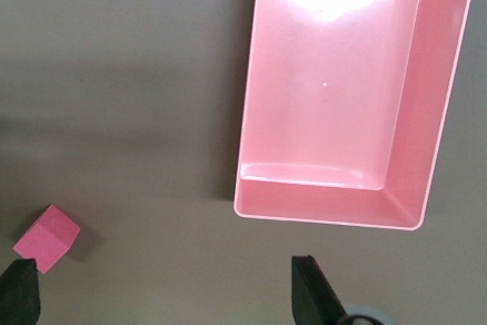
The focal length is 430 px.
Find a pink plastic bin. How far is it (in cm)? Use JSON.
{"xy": [355, 43], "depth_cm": 59.2}
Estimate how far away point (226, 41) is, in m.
0.599
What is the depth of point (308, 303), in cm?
12.5
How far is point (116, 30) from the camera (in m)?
0.601
